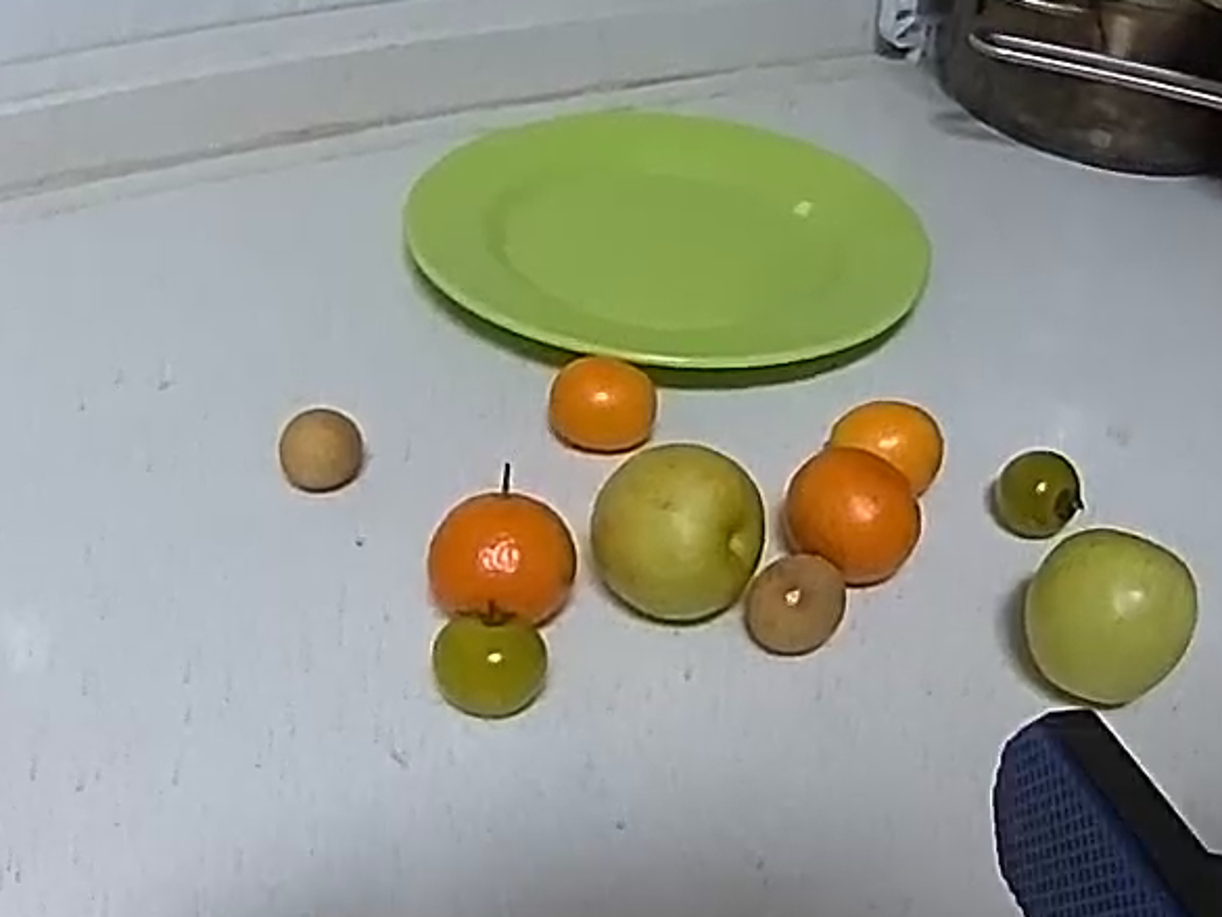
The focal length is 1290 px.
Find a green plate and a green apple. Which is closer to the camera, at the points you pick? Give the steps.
Green plate: pixel (671, 241), depth ≈ 54.7 cm
Green apple: pixel (684, 523), depth ≈ 34.0 cm
Depths: 34.0 < 54.7
Closer: green apple
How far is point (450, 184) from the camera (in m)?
0.56
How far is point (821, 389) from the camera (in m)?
0.46
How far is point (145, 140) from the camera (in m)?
0.61
